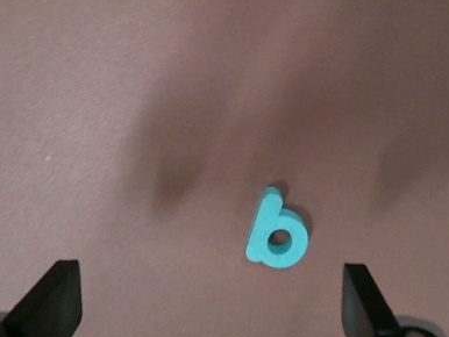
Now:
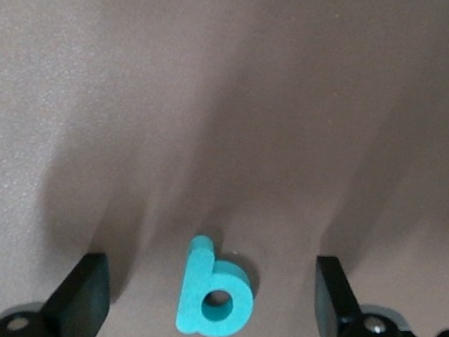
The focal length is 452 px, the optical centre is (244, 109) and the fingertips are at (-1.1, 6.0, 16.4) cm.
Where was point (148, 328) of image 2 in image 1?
[222, 254]
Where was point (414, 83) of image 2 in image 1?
out of view
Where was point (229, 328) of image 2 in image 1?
[287, 261]
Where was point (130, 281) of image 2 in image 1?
[212, 218]
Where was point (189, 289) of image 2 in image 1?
[259, 227]
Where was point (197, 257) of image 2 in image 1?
[267, 202]
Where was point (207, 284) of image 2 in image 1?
[274, 224]
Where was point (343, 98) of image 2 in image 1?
[391, 91]
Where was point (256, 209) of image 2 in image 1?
[316, 170]
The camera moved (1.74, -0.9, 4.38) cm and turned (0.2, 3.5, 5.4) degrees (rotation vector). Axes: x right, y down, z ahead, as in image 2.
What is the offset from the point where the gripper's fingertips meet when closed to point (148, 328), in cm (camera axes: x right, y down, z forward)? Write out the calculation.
Match in image 1: (222, 254)
Lens distortion: small
Without the rotation = (222, 254) rotated by (-0.2, -3.5, -5.4) degrees = (208, 259)
Shift in y = 259 - 328 = -69 px
Pixels from centre = 259 - 109 = 150 px
Depth = (focal length * move down - pixels from centre * move ahead) / shift = (452 * (-0.9) - 150 * 4.38) / (-69) = (-406.8 - 657) / (-69) = -1063.8 / (-69) = 15.4 cm
Right of the camera = (x - centre x) * depth / focal length = (148 - 244) * 15.4 / 452 = -3.3 cm
Down from the camera = (y - centre y) * depth / focal length = (328 - 109) * 15.4 / 452 = 7.5 cm
From the fingertips = (right, down, depth) - fingertips = (-3.3, 7.5, 15.4) - (-1.1, 6.0, 16.4) = (-2.2, 1.5, -1.0) cm
Between the fingers? maybe
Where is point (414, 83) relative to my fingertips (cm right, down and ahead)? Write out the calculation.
Match in image 1: out of view, so can't triangulate
Estimated depth ~ 14.6 cm
Right of the camera = (x - centre x) * depth / focal length = (414 - 244) * 14.6 / 452 = 5.5 cm
Down from the camera = (y - centre y) * depth / focal length = (83 - 109) * 14.6 / 452 = -0.8 cm
From the fingertips = (right, down, depth) - fingertips = (5.5, -0.8, 14.6) - (-1.1, 6.0, 16.4) = (6.6, -6.8, -1.8) cm
Between the fingers? no
